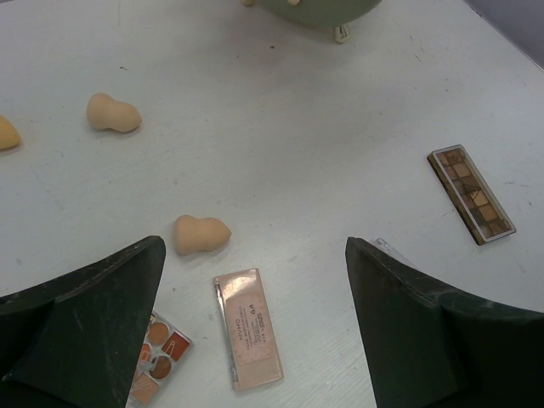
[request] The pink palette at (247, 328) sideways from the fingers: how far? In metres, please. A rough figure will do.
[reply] 0.01 m to the left.
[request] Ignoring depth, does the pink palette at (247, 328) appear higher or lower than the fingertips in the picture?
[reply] Lower.
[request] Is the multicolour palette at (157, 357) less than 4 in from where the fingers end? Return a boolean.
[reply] False
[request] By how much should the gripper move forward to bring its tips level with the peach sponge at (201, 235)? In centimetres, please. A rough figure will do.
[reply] 10 cm.
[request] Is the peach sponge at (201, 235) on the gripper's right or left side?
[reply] Left.
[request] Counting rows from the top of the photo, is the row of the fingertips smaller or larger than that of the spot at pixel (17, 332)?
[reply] Smaller.
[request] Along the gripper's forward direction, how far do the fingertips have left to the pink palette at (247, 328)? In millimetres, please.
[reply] 29 mm.
